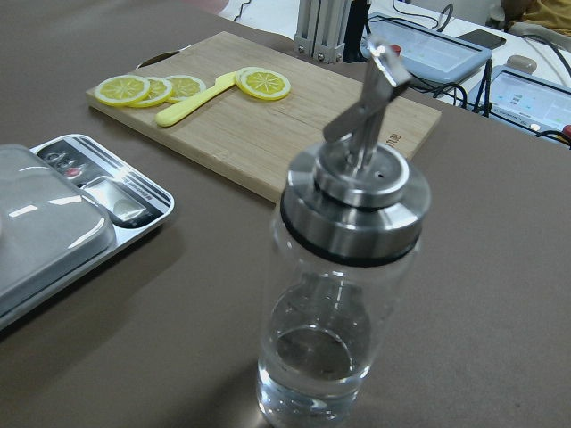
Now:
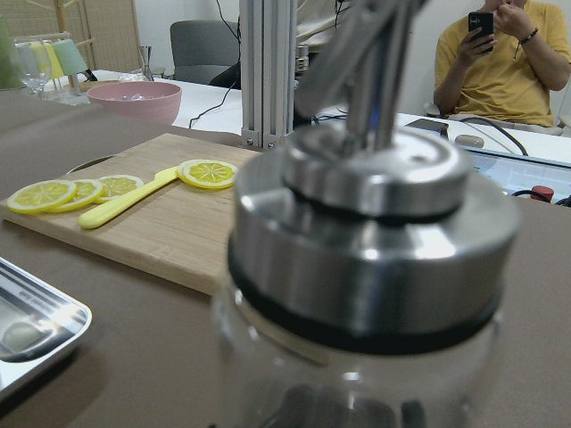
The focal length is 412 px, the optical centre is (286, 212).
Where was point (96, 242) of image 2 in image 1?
[170, 139]
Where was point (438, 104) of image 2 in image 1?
[505, 7]
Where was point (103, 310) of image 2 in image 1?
[178, 196]
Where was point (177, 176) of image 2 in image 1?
[235, 83]
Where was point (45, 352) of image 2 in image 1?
[144, 224]
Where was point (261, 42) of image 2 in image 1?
out of view
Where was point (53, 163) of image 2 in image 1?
[123, 52]
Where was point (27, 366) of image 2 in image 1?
[134, 232]
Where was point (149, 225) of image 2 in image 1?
[212, 128]
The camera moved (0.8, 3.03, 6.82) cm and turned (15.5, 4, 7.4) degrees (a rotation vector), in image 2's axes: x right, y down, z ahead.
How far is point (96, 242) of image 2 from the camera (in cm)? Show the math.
In image 1: (170, 139)
Lens distortion: small
Corrected for the turn = (170, 139) rotated by (-15.5, -4, -7.4) degrees = (138, 268)
Shift in x = 138 − 96 = 42 px
Pixels from centre = 138 − 286 = -148 px
Depth = (focal length × move right − pixels from centre × move ahead) / shift = (412 × 0.8 − (-148) × 6.82) / 42 = (329.6 − (-1009.36)) / 42 = 1338.96 / 42 = 31.9 cm
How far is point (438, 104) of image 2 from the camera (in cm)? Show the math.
In image 1: (505, 7)
Lens distortion: small
Corrected for the turn = (505, 7) rotated by (-15.5, -4, -7.4) degrees = (433, 115)
Shift in y = 115 − 104 = 11 px
Pixels from centre = 115 − 212 = -97 px
Depth = (focal length × move down − pixels from centre × move ahead) / shift = (412 × 3.03 − (-97) × 6.82) / 11 = (1248.36 − (-661.54)) / 11 = 1909.9 / 11 = 173.6 cm
